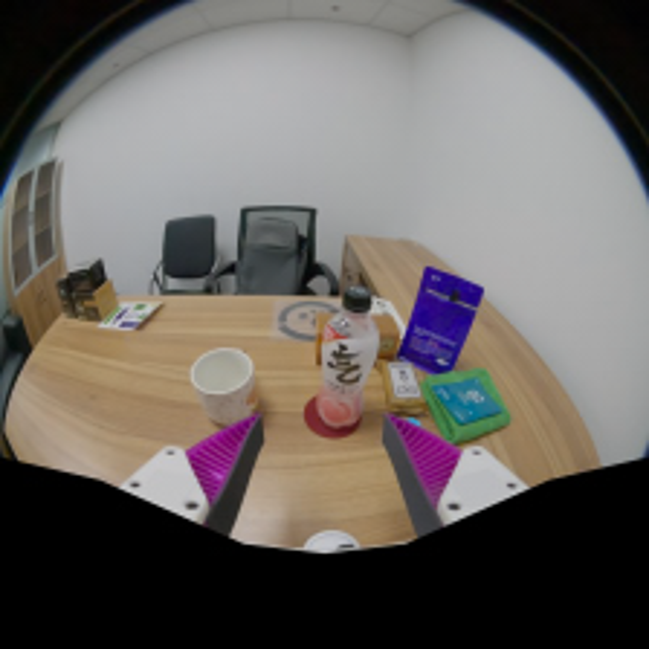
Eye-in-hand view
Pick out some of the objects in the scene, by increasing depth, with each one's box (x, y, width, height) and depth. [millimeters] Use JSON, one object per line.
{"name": "pink beverage bottle", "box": [316, 287, 64, 142], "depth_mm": 263}
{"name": "green cloth", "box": [420, 368, 90, 78], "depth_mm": 326}
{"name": "white cup", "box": [191, 348, 67, 78], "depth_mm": 366}
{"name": "blue packet", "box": [432, 380, 69, 46], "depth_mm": 367}
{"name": "red round coaster", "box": [304, 397, 58, 40], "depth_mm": 371}
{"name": "purple pouch", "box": [397, 267, 87, 107], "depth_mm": 428}
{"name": "brown cardboard box", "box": [316, 313, 84, 52], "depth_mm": 450}
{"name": "black office chair", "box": [217, 206, 122, 90], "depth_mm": 1169}
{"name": "black office chair", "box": [148, 214, 69, 82], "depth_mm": 1341}

